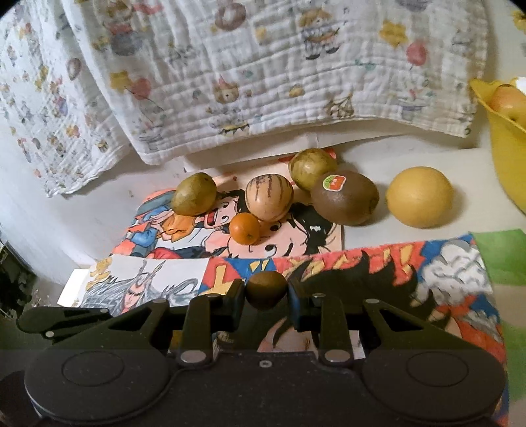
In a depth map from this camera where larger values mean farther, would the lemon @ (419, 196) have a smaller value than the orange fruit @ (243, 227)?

yes

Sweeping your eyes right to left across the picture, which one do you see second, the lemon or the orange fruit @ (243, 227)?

the orange fruit

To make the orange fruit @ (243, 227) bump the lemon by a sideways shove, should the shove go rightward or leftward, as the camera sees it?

rightward

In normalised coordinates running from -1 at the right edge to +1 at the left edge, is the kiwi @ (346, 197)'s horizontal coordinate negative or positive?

negative

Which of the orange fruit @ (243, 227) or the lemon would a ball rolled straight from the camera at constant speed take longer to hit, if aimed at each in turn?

the orange fruit

